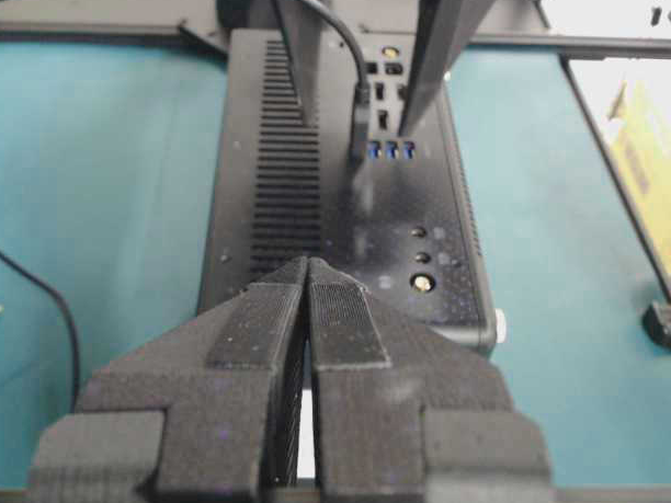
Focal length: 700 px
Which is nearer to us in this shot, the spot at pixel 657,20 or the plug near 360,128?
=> The plug near 360,128
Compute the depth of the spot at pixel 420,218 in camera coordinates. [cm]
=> About 31.3 cm
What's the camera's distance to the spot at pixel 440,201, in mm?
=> About 322 mm
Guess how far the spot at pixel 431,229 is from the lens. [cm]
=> About 30.9 cm
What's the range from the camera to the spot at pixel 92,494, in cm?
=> About 7.2 cm
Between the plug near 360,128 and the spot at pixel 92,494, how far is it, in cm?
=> About 26.8 cm
